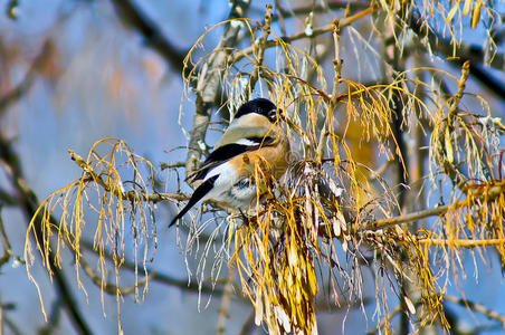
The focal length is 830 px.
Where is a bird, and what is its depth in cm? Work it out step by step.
Position in the image: (241, 158)
Opposite edges: (171, 226), (280, 109)
Apparent size = sqrt((280 - 171)^2 + (226 - 109)^2) = 160 px
Actual size ≈ 14.5 cm
Distance from the camera = focal length * actual size / apparent size = 830 * 14.5 / 160 = 75.2 cm
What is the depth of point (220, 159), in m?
0.748
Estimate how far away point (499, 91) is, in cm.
110.0
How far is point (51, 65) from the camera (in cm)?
101.0
